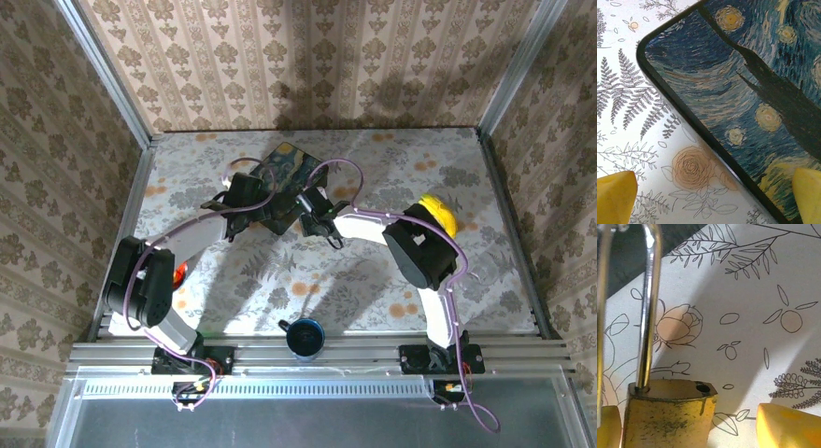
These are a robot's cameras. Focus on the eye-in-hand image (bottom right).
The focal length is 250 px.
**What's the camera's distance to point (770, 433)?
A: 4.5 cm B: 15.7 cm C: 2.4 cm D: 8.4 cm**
D

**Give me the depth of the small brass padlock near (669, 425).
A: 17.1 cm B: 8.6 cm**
B

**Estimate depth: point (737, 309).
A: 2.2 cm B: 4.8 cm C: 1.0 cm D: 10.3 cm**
D

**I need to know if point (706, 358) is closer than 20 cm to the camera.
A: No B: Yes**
B

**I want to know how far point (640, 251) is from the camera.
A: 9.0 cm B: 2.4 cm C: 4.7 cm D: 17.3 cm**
A

